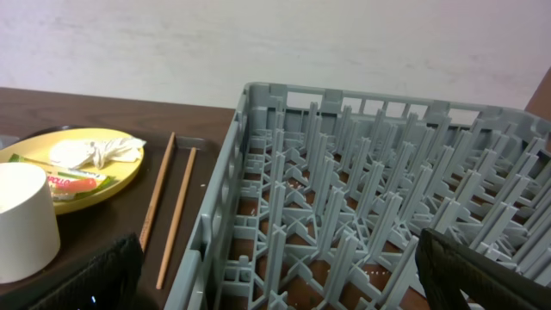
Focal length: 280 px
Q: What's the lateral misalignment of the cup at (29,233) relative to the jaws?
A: left 20.2 cm
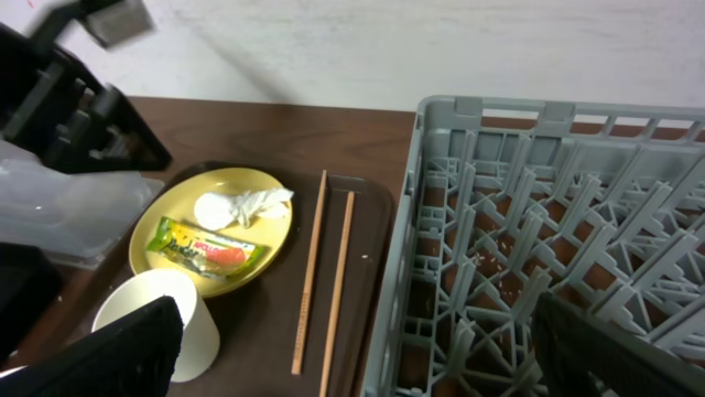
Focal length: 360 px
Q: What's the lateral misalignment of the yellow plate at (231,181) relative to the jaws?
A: left 15.6 cm
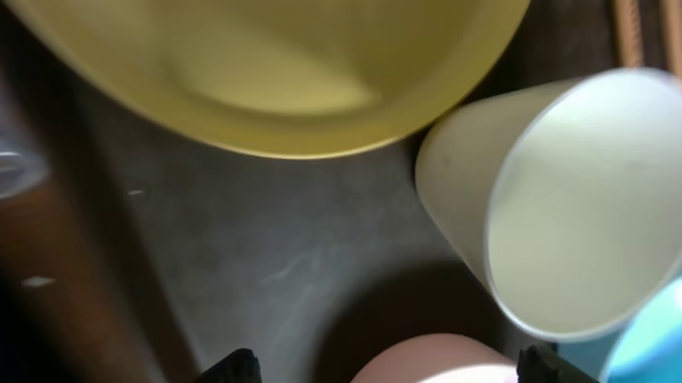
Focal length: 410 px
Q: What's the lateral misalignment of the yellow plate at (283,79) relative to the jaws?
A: left 3.8 cm
